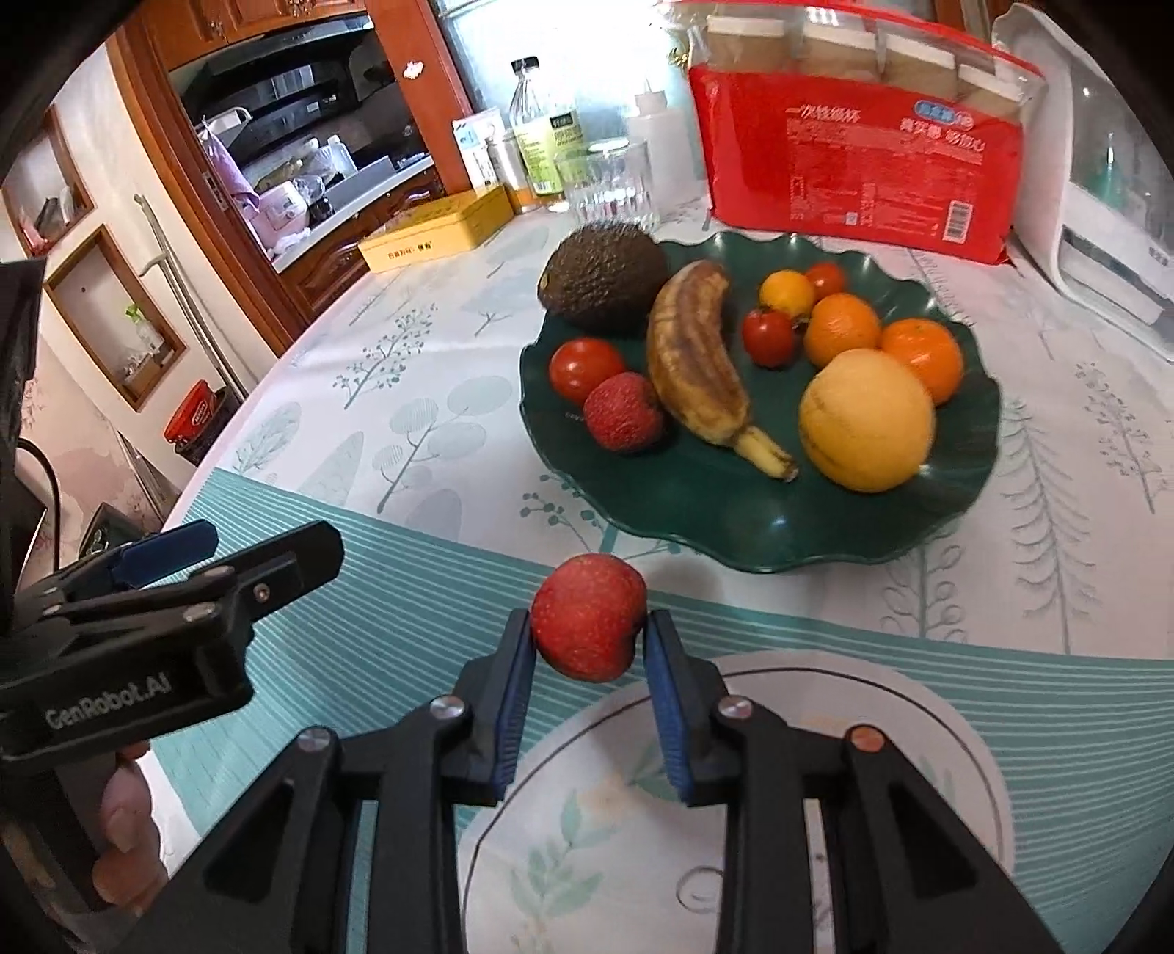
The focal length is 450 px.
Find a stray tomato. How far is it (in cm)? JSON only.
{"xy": [585, 362], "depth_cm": 19.5}
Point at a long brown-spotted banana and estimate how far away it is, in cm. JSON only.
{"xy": [690, 369], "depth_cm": 16.9}
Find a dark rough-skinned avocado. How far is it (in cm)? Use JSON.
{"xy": [601, 279], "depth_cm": 20.2}
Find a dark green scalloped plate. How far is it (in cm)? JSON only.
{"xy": [687, 492], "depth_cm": 17.3}
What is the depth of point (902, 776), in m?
0.052
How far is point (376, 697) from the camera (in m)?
0.161
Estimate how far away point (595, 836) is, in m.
0.116
